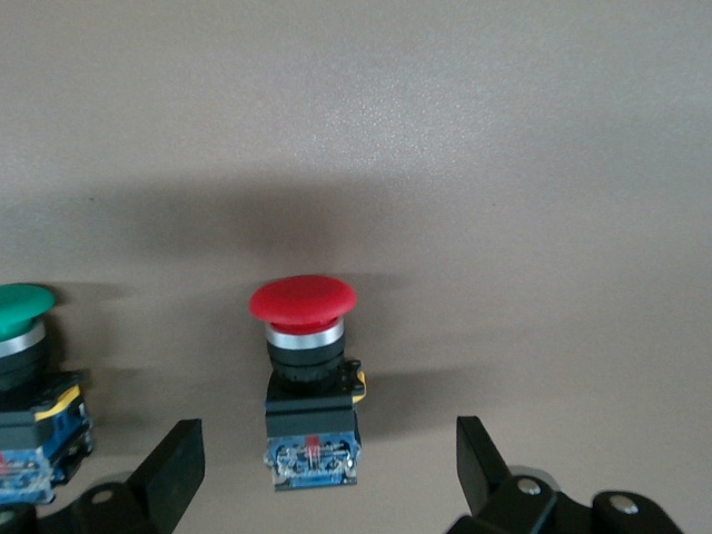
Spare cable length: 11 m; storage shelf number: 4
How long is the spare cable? The spare cable is 11 m long.
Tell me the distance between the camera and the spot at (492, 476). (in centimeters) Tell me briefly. Close to 11.3 cm.
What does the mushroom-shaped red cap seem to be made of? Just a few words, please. Smooth, glossy plastic
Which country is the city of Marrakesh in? Marrakesh is in Morocco.
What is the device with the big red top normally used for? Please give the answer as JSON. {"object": "red push button", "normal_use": "pressing by hand to stop or control a machine"}
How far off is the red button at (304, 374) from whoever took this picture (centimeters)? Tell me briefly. It's about 15.7 cm away.
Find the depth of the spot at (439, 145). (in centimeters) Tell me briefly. Its depth is about 16.7 cm.
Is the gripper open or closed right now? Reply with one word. Open
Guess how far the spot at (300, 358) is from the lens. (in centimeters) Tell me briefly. 15.5 cm, roughly.
